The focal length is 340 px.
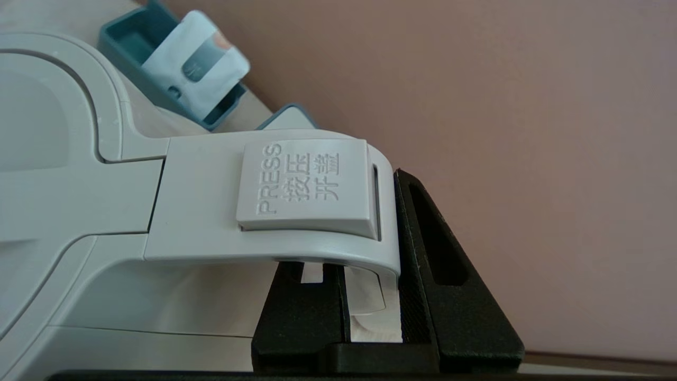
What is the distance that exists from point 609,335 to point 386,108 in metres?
0.52

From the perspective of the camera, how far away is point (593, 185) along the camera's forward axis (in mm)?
363

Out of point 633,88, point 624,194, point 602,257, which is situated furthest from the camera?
point 602,257

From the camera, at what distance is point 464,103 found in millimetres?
345

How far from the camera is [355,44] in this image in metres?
0.34

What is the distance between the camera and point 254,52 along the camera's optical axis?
14.90 inches

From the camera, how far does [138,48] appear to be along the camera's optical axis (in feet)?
1.04

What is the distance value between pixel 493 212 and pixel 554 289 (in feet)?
0.60

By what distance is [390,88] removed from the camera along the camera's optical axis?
1.180ft

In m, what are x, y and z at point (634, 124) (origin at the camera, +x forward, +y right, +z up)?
(0.304, 0.267, 0.062)

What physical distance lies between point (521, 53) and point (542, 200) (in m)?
0.18

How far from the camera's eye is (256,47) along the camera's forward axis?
0.37 m

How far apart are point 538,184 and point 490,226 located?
0.09 meters

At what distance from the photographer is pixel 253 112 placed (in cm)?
40.2

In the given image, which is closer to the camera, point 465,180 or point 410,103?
point 410,103

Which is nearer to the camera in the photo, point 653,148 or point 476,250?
point 653,148

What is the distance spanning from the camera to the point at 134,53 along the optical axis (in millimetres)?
314

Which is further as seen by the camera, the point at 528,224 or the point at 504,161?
the point at 528,224

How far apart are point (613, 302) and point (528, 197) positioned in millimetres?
236

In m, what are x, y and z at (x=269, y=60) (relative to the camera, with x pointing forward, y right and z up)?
(0.381, -0.079, 0.148)

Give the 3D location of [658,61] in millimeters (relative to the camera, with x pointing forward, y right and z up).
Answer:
(266, 251, 103)

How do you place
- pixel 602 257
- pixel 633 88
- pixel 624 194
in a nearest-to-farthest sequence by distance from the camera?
pixel 633 88 < pixel 624 194 < pixel 602 257

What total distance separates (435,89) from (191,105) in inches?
9.39
